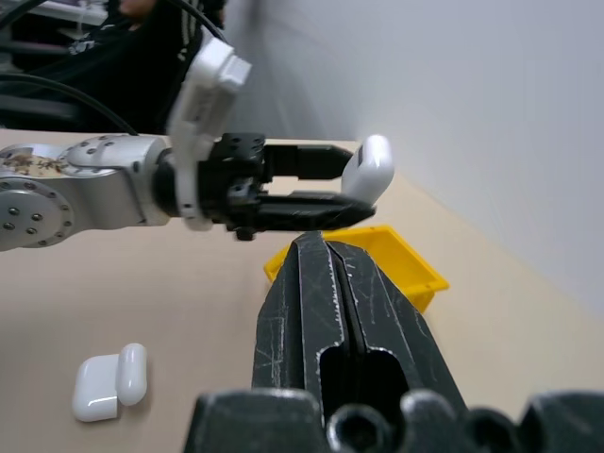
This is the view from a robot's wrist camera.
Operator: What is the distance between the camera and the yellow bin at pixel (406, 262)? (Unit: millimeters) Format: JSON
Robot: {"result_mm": 457}
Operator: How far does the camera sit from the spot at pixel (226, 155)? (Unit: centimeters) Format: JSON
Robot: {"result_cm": 24.5}
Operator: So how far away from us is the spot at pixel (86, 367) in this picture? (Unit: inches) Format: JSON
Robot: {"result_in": 11.4}
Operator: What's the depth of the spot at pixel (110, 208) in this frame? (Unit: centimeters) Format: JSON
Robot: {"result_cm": 25.7}
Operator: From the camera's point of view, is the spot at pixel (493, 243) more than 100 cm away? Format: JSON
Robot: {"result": false}
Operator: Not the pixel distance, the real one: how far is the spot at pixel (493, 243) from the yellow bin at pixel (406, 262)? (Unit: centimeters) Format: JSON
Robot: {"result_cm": 32.4}
